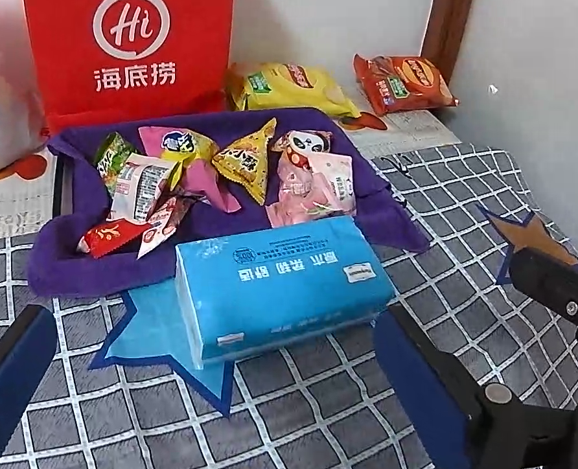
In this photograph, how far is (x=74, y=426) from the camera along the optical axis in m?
0.232

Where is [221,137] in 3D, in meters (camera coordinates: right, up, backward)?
(-0.082, 0.120, -0.478)

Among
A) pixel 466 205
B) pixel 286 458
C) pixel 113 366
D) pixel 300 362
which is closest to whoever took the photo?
pixel 286 458

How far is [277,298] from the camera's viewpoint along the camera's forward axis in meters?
0.279

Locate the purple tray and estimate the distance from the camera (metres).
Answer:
(93, 266), 0.288 metres

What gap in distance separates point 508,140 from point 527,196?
4.96 inches

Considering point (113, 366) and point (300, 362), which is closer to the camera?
point (113, 366)

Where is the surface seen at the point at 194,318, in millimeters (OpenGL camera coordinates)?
(-63, -58, -263)

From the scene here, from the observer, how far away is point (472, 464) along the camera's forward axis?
64 millimetres

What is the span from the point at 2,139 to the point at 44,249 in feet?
0.617

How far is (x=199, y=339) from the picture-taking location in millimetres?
256

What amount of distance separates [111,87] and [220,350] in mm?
322

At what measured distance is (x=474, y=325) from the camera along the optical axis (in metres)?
0.359

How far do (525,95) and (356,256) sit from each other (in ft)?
1.695

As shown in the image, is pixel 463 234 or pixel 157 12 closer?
pixel 157 12

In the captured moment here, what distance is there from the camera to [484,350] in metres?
0.337

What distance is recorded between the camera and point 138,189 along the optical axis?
0.341 metres

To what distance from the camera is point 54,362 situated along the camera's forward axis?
259 mm
